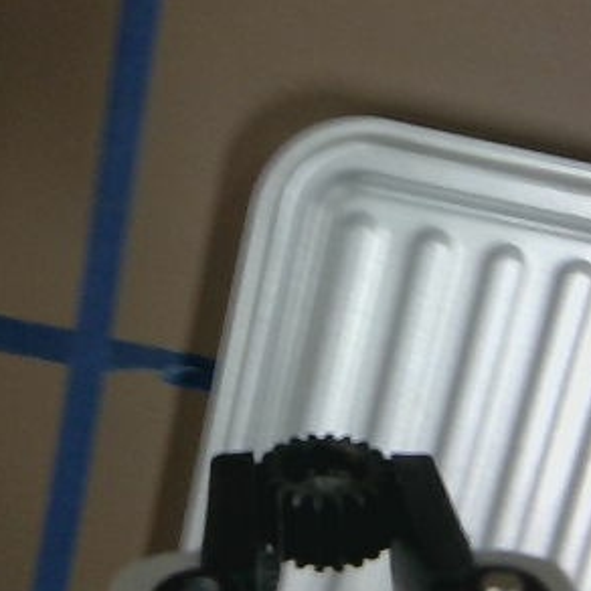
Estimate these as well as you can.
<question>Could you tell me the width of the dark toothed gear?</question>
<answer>1.9 cm.</answer>
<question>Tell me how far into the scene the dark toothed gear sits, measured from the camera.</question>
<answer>14.6 cm.</answer>
